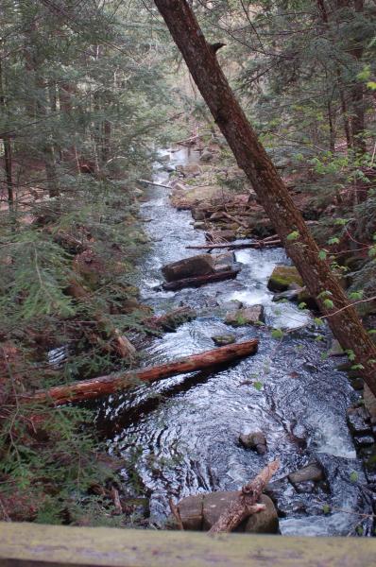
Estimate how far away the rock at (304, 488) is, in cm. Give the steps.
Opposite edges: (294, 486), (315, 486)
Actual size ~ 26.3 cm
Size in the image = 315 - 294 = 21 px
Focal length ~ 420 px
Distance from the camera = focal length * actual size / size in the image = 420 * 26.3 / 21 = 526.0 cm
